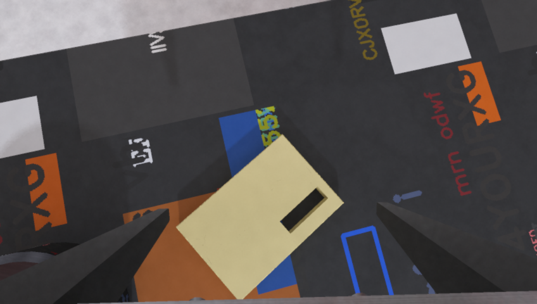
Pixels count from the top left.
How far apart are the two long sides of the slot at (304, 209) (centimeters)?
1.0 centimeters.
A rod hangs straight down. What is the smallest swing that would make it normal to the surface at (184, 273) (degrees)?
0°.
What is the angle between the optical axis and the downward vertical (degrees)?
8°.
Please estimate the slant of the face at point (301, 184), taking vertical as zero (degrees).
90°.
